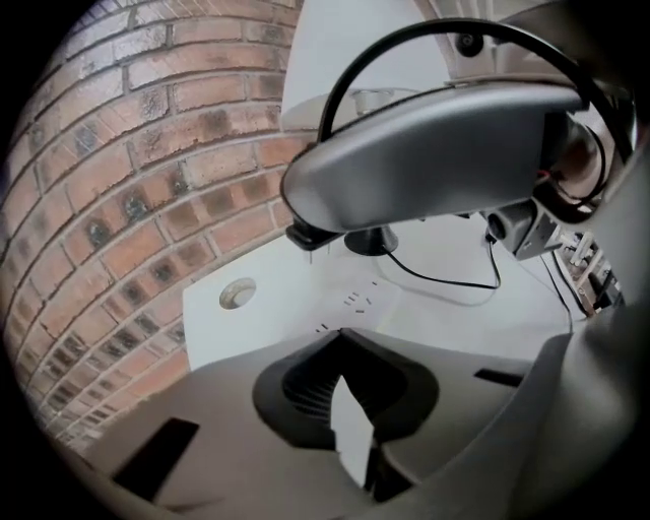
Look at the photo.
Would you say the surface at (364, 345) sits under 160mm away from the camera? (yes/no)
yes
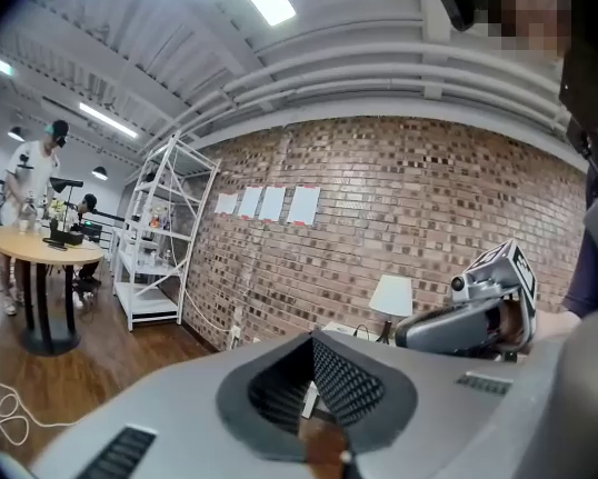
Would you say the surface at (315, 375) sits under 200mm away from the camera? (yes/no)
yes
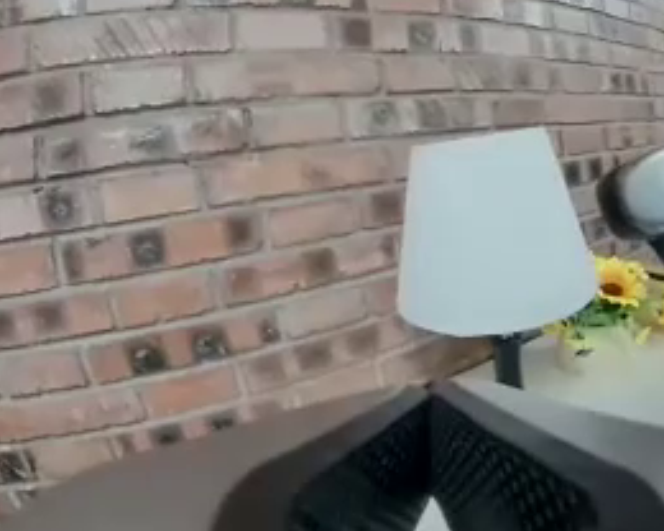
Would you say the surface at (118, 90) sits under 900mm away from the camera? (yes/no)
yes
